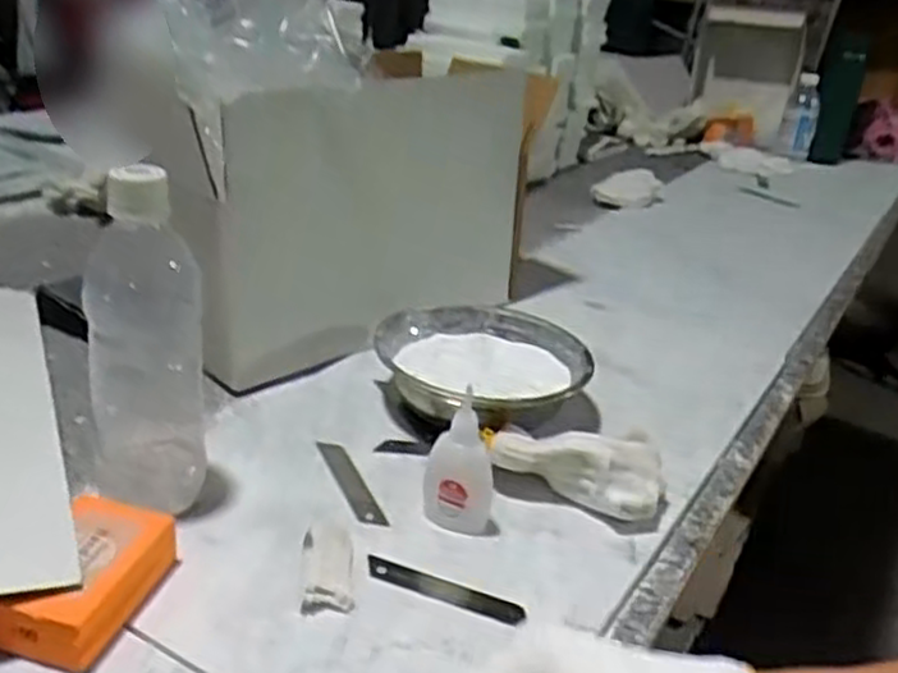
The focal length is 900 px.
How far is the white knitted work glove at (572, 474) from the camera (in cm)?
60.9
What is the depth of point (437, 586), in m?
0.513
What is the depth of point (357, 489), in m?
0.604
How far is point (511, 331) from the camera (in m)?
0.682
